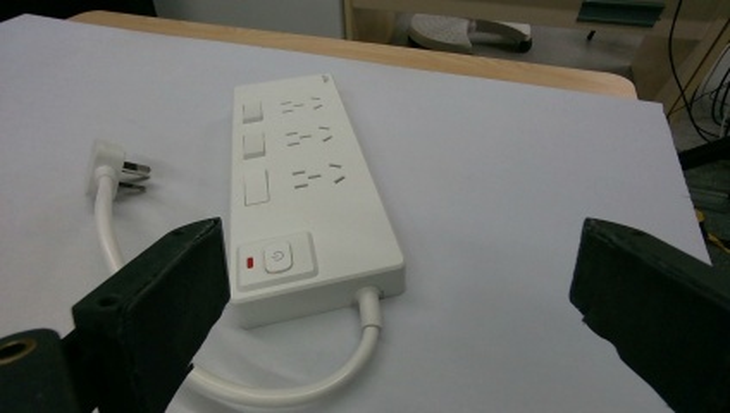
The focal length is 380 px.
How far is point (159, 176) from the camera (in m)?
0.273
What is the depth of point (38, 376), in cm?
5.0
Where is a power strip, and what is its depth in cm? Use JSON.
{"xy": [302, 198], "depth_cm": 21.5}
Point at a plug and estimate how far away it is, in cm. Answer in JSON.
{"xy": [116, 169], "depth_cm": 23.7}
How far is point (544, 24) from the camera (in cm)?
121.6
